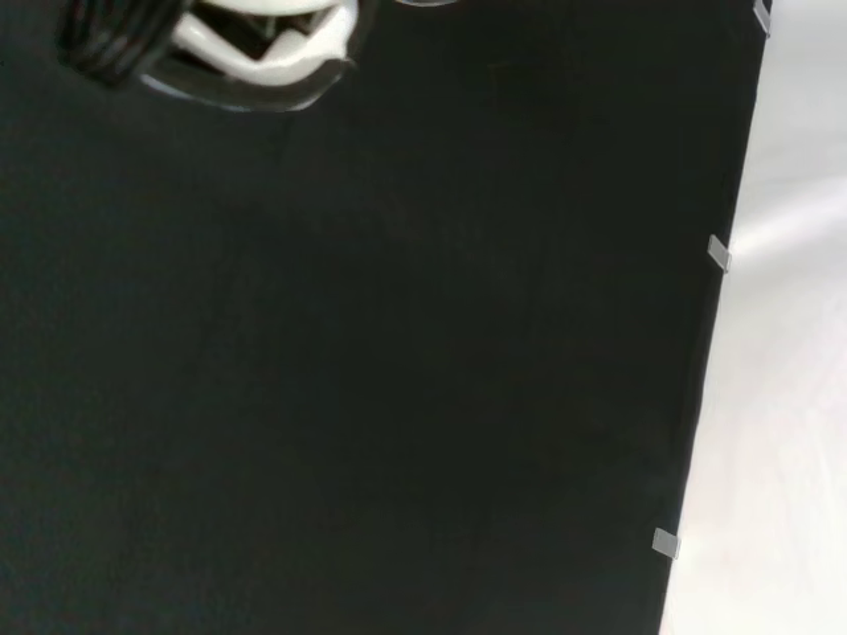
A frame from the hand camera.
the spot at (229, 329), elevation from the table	0 centimetres
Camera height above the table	30 centimetres
